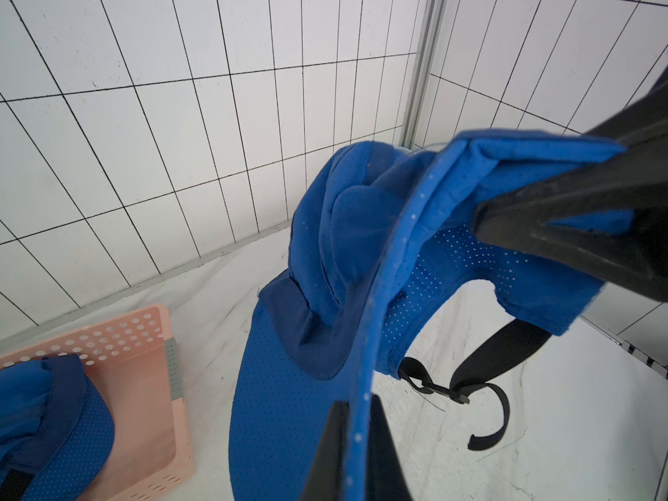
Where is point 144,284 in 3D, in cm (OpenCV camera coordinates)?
(-35.2, 6.0, 53.0)

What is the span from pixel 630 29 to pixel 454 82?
28.5 centimetres

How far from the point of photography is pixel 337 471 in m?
0.063

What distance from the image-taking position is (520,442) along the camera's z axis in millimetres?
384

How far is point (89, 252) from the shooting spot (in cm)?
44.9

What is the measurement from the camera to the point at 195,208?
534mm

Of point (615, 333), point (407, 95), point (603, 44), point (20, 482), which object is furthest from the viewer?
point (407, 95)

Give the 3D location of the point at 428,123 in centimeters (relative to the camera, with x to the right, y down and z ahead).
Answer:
(24.4, -30.6, 71.9)

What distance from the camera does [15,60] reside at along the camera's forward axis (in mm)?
303

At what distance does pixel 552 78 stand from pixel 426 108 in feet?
0.883

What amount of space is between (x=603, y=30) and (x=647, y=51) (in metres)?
0.067

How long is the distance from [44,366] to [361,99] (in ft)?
2.305

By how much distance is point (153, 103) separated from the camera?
0.404 metres

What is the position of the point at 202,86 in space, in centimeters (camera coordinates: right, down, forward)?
(-20.1, -23.6, 43.5)

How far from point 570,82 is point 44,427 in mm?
895

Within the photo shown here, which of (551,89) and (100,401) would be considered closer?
(100,401)

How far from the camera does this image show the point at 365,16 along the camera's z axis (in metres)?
0.549

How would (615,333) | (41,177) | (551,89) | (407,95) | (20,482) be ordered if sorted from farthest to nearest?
(407,95)
(615,333)
(551,89)
(41,177)
(20,482)

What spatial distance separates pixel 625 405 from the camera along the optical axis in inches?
16.70

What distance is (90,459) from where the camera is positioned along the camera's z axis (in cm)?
33.5

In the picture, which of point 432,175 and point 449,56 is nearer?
point 432,175

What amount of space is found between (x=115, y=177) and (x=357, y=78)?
492 mm

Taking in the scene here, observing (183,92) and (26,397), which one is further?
(183,92)
